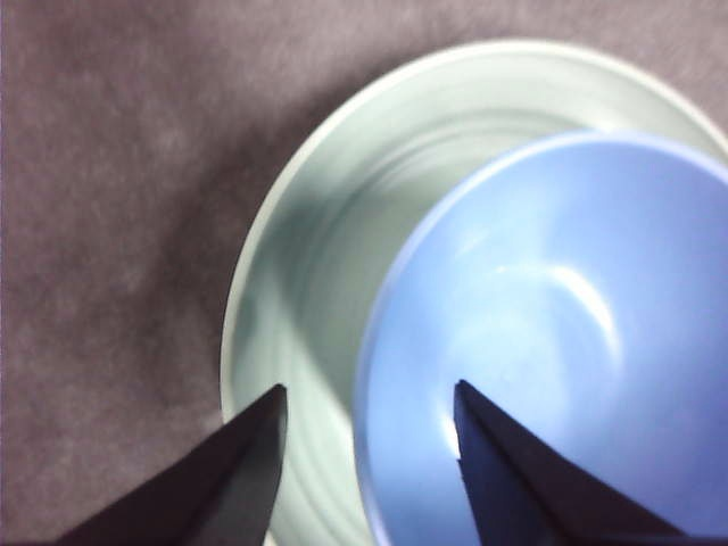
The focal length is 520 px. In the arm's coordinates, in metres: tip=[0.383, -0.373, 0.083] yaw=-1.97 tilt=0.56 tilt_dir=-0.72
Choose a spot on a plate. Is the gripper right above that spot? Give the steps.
Plate: at (342, 207)
Going straight down, the gripper lands at: (376, 397)
Error right in the picture ≈ -0.004 m
Error up in the picture ≈ 0.057 m
Picture right, in the arm's axes = (cos(yaw), sin(yaw)) = (cos(-1.97), sin(-1.97)) = (-0.389, -0.921)
Picture up, in the arm's axes = (-sin(yaw), cos(yaw)) = (0.921, -0.389)
Move = error right × picture right + error up × picture up = -0.004 × (-0.389, -0.921) + 0.057 × (0.921, -0.389) = (0.054, -0.018) m
New position = tip + move = (0.383, -0.373) + (0.054, -0.018) = (0.437, -0.391) m
Distance to move = √(0.054² + (-0.018)²) = 0.057 m
Lined up (within 0.02 m)? 0.057 ≥ 0.02, so no
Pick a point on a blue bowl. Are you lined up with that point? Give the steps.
Blue bowl: at (562, 284)
Going straight down, the gripper lands at: (376, 397)
Error right in the picture ≈ 0.073 m
Error up in the picture ≈ 0.034 m
Picture right, in the arm's axes = (cos(yaw), sin(yaw)) = (cos(-1.97), sin(-1.97)) = (-0.389, -0.921)
Picture up, in the arm's axes = (-sin(yaw), cos(yaw)) = (0.921, -0.389)
Move = error right × picture right + error up × picture up = 0.073 × (-0.389, -0.921) + 0.034 × (0.921, -0.389) = (0.003, -0.080) m
New position = tip + move = (0.383, -0.373) + (0.003, -0.080) = (0.386, -0.453) m
Distance to move = √(0.003² + (-0.080)²) = 0.080 m
Lined up (within 0.02 m)? 0.080 ≥ 0.02, so no
